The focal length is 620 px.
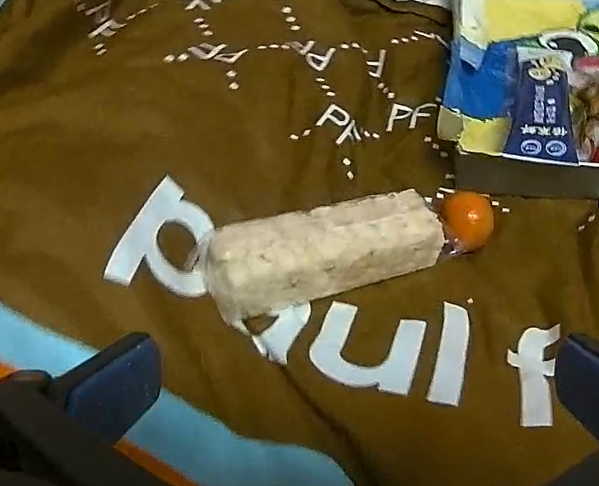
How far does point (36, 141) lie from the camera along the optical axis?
302mm

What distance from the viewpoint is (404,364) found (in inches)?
10.43

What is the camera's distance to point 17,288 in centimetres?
23.5

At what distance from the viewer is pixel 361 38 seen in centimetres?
47.6

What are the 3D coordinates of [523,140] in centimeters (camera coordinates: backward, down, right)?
(-34.8, -6.0, 13.3)

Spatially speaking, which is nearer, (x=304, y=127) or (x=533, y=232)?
(x=533, y=232)

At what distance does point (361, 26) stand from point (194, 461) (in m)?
0.38

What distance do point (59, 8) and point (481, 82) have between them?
0.988 ft

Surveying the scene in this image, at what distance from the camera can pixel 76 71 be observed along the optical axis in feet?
1.19

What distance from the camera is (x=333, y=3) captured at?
457 mm

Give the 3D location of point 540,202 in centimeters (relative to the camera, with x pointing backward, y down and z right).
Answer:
(-36.1, -2.3, 14.8)

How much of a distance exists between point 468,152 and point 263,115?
126 millimetres

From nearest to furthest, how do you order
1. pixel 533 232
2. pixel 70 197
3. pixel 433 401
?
pixel 433 401
pixel 70 197
pixel 533 232

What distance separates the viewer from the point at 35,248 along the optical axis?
253 mm

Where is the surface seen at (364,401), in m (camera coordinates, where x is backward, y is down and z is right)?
(-0.248, 0.065, 0.026)

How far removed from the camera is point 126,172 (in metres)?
0.30

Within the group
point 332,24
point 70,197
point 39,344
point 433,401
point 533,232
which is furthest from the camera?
point 332,24

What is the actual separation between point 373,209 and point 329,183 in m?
0.06

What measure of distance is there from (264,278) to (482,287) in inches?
4.83

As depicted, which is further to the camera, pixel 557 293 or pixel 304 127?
pixel 304 127

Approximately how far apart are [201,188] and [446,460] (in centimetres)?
17.7

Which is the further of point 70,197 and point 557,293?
point 557,293

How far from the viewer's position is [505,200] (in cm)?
36.5
